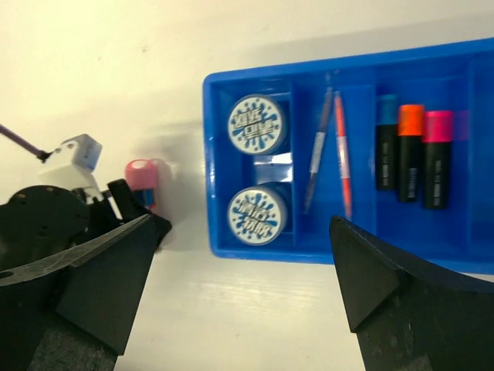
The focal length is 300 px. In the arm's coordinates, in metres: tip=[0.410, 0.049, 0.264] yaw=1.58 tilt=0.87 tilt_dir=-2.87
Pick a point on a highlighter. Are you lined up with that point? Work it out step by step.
Highlighter: pixel (411, 120)
Going straight down, the gripper lands at: (306, 192)
Gap right in the picture: about 0.112 m
Gap up in the picture: about 0.080 m
Picture right, in the arm's axes = (cos(yaw), sin(yaw)) = (cos(1.58), sin(1.58)) = (-0.009, 1.000)
Picture up, in the arm's axes = (-sin(yaw), cos(yaw)) = (-1.000, -0.009)
Move = gap right * picture right + gap up * picture up = 0.112 * (-0.009, 1.000) + 0.080 * (-1.000, -0.009) = (-0.081, 0.111) m
Target = tip + move = (0.410, 0.049) + (-0.081, 0.111) = (0.329, 0.160) m
Length of the move = sqrt((-0.081)^2 + 0.111^2) = 0.137 m
Lined up (within 0.02 m)? 0.137 >= 0.02, so no
